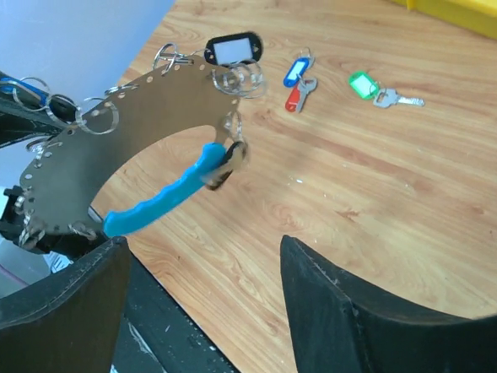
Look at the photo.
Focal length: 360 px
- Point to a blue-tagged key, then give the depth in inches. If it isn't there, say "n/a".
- 299,69, 19.7in
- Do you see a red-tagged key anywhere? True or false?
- true
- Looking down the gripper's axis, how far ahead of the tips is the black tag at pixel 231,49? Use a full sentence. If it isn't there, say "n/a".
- The approach depth from the fingertips to the black tag at pixel 231,49 is about 5.7in.
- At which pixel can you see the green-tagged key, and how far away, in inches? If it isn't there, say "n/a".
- 361,84, 17.1in
